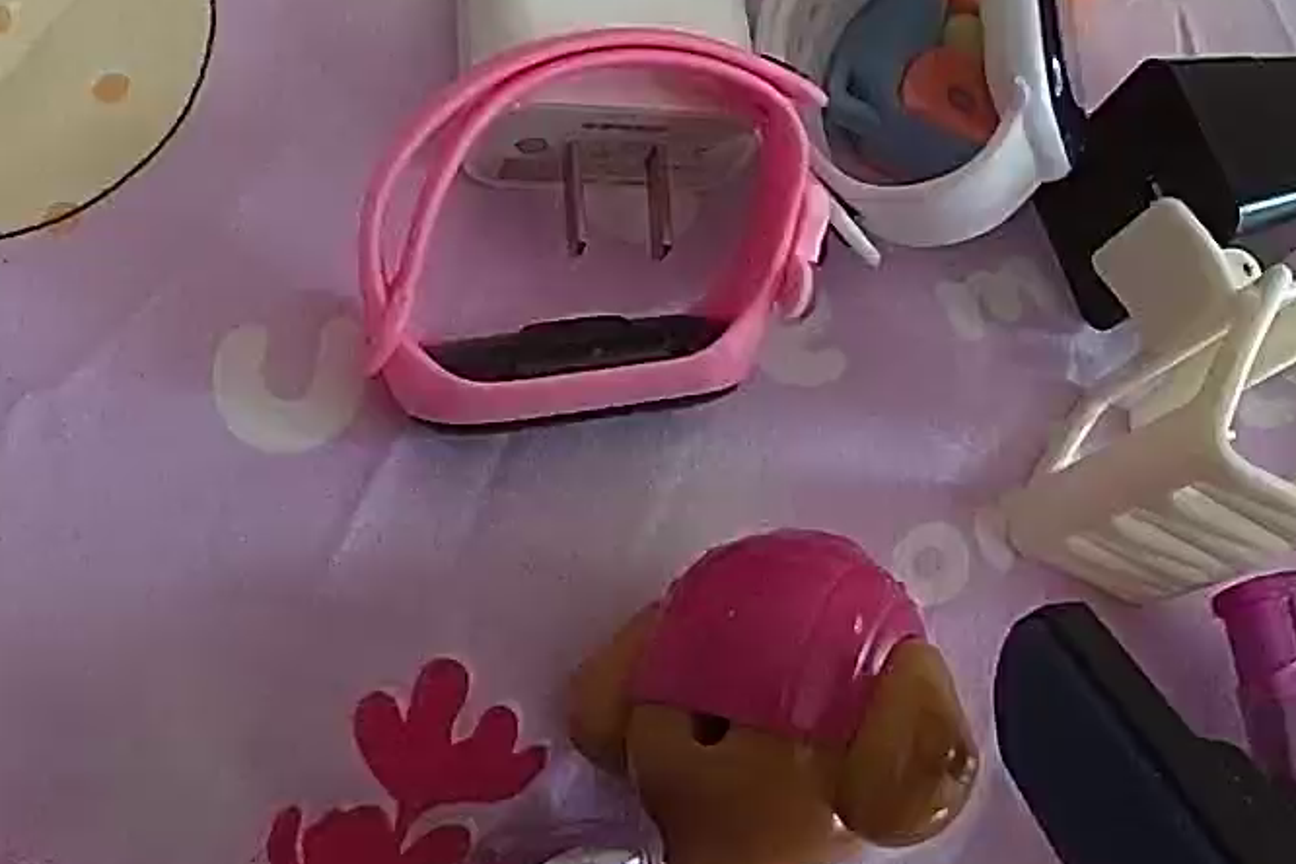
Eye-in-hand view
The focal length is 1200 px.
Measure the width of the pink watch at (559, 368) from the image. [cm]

6.1

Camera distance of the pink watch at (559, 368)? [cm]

15.0

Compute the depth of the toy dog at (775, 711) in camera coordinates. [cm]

11.6

